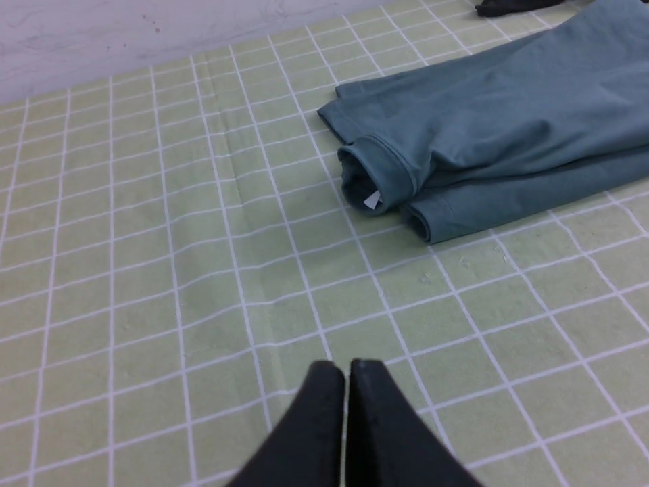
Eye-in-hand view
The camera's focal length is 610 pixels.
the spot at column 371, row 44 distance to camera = 68.9 cm
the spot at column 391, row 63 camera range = 65.2 cm
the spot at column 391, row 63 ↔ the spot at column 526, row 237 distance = 29.3 cm
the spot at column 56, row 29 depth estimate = 69.1 cm
